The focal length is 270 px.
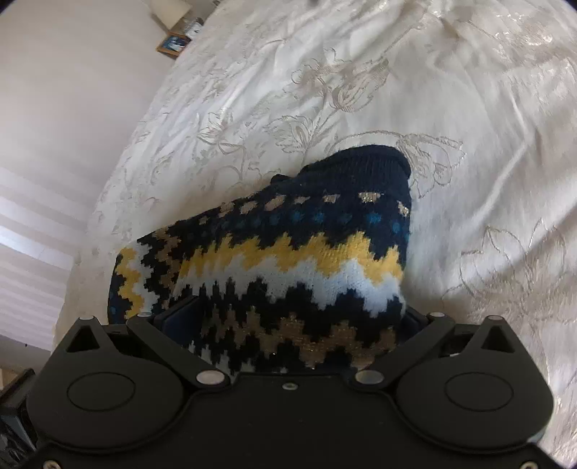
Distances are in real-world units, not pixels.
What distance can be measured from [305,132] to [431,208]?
0.116 metres

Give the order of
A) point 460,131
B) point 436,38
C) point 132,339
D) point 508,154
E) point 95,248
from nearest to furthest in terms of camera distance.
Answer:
point 132,339
point 508,154
point 460,131
point 436,38
point 95,248

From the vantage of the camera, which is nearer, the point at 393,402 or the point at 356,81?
the point at 393,402

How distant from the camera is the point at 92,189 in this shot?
106.7 centimetres

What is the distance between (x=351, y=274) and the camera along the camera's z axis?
8.9cm

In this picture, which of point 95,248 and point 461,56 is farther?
point 95,248

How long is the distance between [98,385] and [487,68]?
232 mm

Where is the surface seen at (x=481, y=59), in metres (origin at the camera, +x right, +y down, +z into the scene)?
(0.126, -0.116, 0.115)

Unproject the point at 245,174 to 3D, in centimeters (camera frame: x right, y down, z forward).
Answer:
(-3.9, -5.1, 22.4)

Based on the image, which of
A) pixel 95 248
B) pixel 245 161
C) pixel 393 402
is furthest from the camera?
pixel 95 248

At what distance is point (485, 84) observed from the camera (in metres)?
0.112

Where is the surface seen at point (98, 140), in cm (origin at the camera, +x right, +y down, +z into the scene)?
(-99.8, -48.9, 106.3)

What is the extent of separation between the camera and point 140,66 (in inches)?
45.98

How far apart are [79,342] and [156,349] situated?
0.105ft

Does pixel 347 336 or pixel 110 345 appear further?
pixel 347 336

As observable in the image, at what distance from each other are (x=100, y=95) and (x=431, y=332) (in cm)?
162.4

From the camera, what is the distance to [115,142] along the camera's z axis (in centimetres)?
114.6

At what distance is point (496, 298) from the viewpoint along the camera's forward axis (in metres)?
0.090

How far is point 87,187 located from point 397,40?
4.623 ft

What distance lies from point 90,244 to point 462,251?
676 millimetres

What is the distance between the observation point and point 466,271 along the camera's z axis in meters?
0.104

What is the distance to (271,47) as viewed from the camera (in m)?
0.313

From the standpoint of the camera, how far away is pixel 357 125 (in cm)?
16.9
